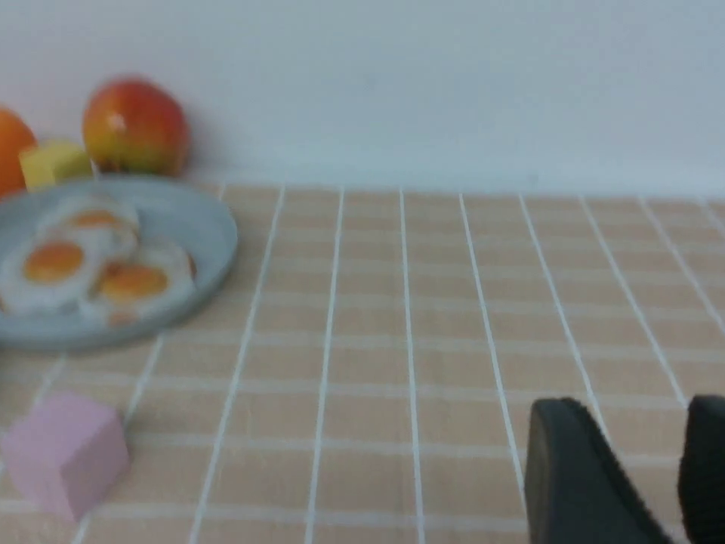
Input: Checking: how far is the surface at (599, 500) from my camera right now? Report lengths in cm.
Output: 8.6 centimeters
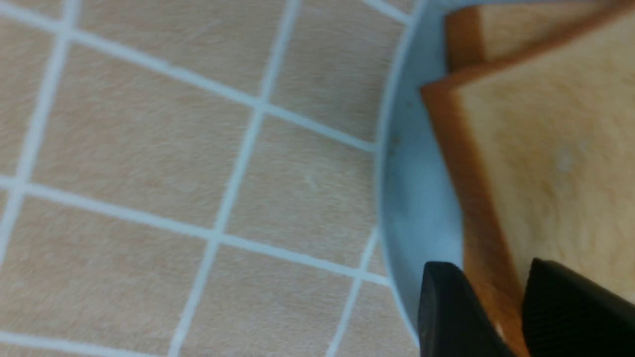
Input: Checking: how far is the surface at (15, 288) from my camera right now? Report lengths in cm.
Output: 11.1 centimeters
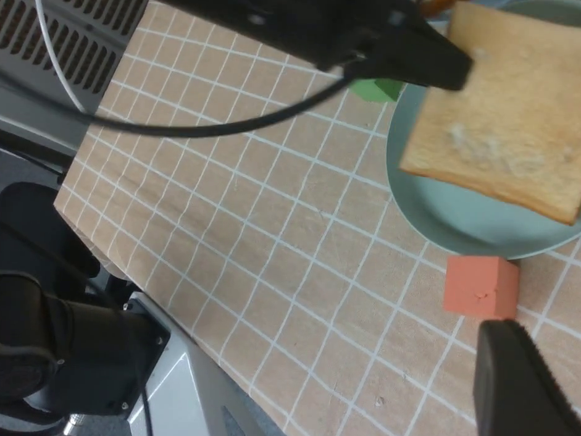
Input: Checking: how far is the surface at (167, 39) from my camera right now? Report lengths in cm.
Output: 78.2 centimeters
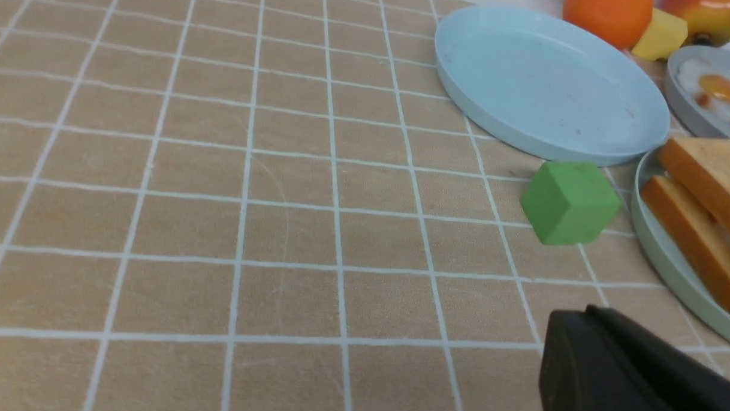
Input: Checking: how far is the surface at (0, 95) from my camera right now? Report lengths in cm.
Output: 28.5 centimeters
